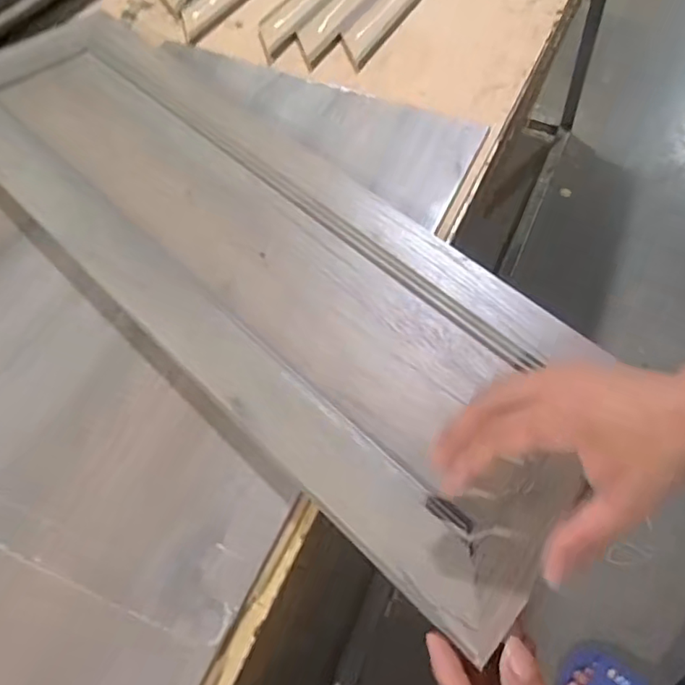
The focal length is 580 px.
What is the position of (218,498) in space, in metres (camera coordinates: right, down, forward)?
(-0.071, 0.093, 0.391)

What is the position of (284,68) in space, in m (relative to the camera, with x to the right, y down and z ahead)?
(-0.057, -0.287, 0.593)

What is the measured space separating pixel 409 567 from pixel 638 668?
98.1 centimetres

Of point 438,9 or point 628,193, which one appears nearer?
point 438,9

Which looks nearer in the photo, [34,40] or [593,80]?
[34,40]

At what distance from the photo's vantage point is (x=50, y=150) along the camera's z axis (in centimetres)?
54.3

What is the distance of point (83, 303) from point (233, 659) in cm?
27.0

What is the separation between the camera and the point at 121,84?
0.589 meters

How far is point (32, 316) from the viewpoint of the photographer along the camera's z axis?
0.466 metres

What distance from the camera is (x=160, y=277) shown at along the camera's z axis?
462 millimetres

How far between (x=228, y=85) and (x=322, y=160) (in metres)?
0.154

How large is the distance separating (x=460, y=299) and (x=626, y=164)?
1588 millimetres

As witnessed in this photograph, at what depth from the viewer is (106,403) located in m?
0.439

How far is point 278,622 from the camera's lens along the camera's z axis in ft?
3.448

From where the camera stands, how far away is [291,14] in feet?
2.092

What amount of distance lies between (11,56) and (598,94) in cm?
217.4

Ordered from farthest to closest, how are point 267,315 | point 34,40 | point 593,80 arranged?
1. point 593,80
2. point 34,40
3. point 267,315

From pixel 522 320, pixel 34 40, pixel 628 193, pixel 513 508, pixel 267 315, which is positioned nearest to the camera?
pixel 513 508

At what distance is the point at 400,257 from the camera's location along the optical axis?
43.6 cm

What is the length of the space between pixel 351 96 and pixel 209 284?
0.252 metres

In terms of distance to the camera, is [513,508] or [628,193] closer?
[513,508]

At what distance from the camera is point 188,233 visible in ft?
1.585

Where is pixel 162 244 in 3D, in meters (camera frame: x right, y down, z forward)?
(-0.135, -0.080, 0.479)
